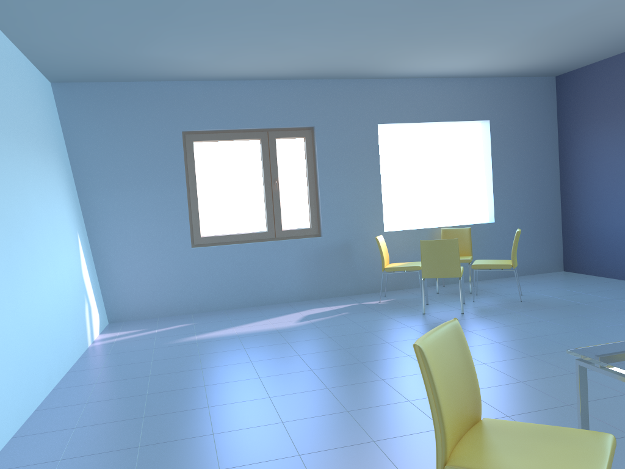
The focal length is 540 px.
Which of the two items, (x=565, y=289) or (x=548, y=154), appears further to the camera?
(x=548, y=154)

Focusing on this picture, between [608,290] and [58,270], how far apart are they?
205 inches

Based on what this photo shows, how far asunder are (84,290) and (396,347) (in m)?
2.78

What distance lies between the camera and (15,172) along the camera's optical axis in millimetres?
3441

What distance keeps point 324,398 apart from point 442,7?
294 centimetres

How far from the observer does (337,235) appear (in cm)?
626

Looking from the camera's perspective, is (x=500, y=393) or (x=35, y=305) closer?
(x=500, y=393)

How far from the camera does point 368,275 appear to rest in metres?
6.38

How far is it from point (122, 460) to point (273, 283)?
368cm

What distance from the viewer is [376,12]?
4.06 meters

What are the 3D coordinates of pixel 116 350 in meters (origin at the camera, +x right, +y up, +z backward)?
(-1.63, -0.97, -4.51)

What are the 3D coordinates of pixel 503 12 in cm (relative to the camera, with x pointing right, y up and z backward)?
(150, 174, -426)

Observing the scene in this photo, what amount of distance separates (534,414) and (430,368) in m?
1.48

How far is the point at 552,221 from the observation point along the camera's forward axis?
274 inches

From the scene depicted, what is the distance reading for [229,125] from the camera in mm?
5907

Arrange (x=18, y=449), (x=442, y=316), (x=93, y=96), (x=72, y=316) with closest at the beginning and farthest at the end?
(x=18, y=449) < (x=72, y=316) < (x=442, y=316) < (x=93, y=96)

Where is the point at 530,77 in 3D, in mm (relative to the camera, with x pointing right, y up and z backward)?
(2745, 1970, -6810)

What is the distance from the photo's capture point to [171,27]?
4078 millimetres

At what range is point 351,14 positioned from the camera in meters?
4.06

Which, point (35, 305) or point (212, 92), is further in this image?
point (212, 92)

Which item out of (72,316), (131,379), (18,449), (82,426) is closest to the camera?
(18,449)

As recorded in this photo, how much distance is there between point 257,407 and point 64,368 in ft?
5.69

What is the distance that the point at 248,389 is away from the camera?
333 cm
